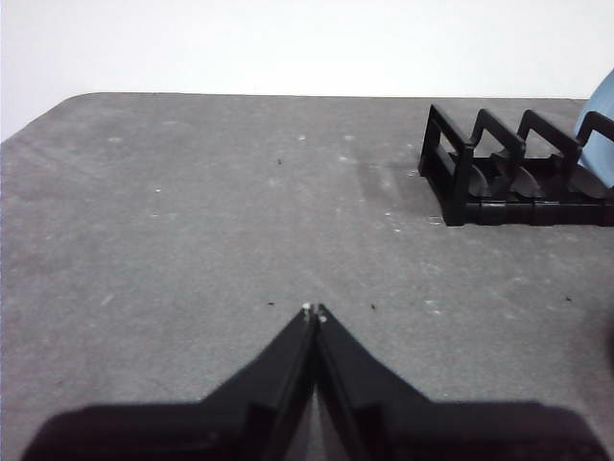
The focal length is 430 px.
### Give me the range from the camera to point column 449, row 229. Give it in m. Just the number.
0.402

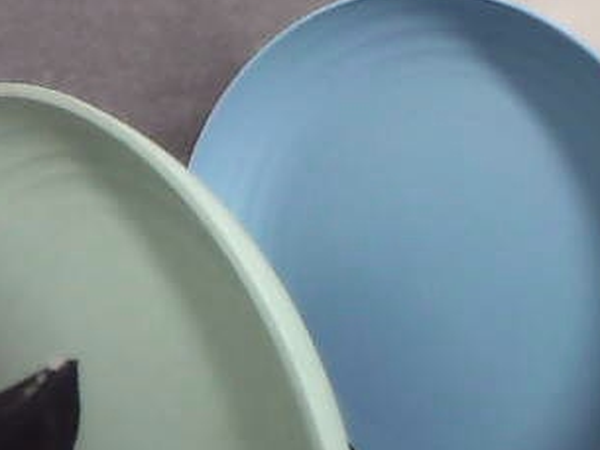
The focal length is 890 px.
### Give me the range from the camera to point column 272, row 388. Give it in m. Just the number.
0.193

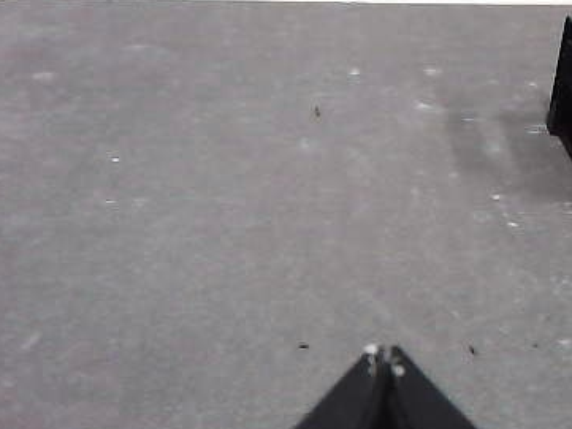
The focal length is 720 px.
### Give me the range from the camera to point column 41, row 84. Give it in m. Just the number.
0.575

